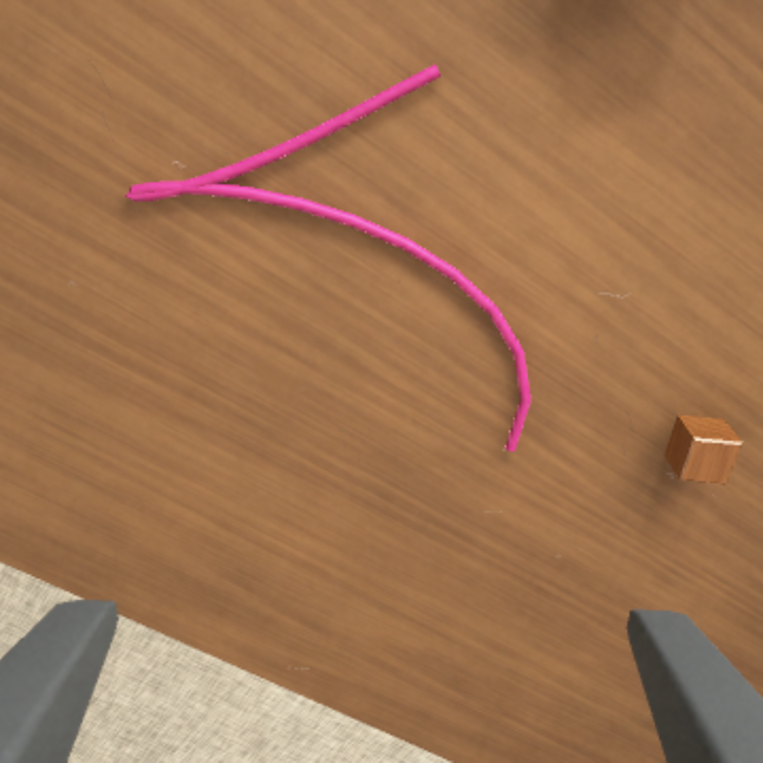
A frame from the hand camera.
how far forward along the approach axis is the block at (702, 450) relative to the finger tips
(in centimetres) About 25.2 centimetres.
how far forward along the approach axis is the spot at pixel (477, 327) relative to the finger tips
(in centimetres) About 27.5 centimetres.
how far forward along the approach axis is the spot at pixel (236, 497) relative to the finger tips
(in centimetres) About 27.7 centimetres.
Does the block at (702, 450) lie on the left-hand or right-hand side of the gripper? Pretty sure it's right.
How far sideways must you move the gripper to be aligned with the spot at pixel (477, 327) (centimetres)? Best guess: 4.6 centimetres right.
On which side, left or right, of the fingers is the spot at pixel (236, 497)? It's left for the spot at pixel (236, 497).
